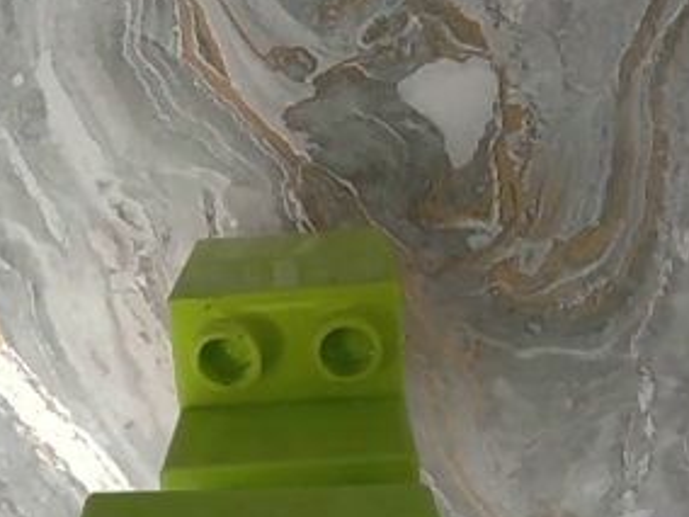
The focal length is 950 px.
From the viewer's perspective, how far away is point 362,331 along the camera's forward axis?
12.3cm

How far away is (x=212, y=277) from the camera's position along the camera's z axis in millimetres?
133

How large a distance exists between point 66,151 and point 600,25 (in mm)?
111

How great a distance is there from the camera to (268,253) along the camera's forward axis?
0.149 m

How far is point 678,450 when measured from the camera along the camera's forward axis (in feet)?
0.713

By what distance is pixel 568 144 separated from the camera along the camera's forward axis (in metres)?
0.201

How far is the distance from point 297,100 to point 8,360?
86mm

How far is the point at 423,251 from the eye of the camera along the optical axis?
205 millimetres

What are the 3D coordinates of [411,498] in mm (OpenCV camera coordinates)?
(6, 21, 82)

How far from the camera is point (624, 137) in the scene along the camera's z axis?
201 millimetres

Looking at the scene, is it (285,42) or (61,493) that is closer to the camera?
(285,42)

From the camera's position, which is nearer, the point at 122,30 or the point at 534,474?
the point at 122,30

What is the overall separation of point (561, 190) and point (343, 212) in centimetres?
4.5

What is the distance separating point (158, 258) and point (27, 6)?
5.8cm

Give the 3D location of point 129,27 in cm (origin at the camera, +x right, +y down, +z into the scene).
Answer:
(-4.3, -4.6, 19.2)

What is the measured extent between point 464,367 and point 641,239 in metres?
0.046

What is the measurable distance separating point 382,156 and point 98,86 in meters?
0.060

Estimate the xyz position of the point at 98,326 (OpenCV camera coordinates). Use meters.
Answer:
(-0.055, 0.015, 0.206)

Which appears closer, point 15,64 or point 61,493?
point 15,64

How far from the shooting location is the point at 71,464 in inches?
8.39

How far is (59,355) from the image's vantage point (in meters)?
0.207
